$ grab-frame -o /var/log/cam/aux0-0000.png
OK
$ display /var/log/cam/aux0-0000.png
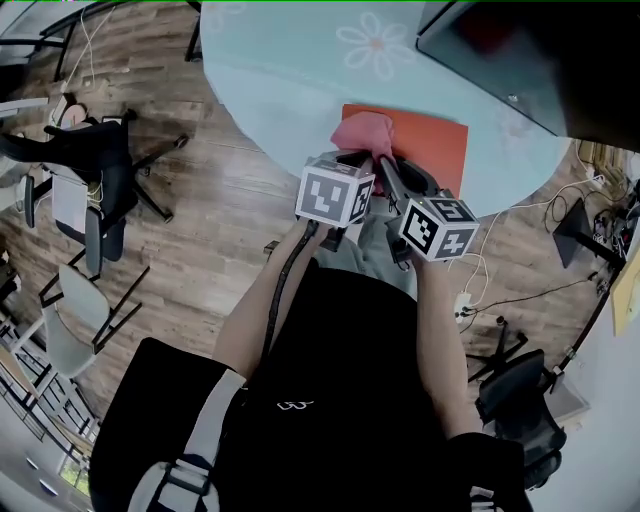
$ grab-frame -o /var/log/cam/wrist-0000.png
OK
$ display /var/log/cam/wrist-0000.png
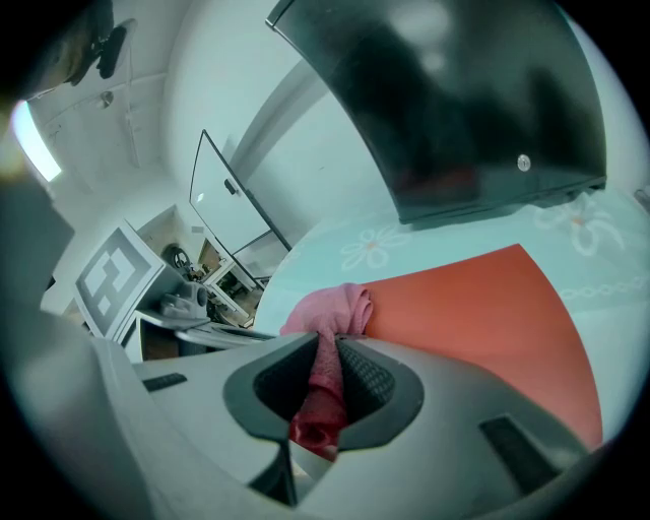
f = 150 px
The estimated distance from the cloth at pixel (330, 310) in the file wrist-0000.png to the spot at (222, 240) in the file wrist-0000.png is 195.6cm.
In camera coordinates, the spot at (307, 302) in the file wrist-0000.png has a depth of 14.1cm.
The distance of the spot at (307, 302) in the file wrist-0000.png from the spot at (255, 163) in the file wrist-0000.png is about 131.5cm.
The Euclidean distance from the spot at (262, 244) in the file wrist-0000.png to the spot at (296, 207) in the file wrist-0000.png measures 83.0cm.
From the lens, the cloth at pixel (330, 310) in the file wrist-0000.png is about 12.8cm away.
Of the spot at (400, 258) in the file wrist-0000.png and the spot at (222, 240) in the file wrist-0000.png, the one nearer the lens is the spot at (400, 258) in the file wrist-0000.png.
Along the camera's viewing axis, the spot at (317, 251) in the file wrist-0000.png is 45.0cm out.
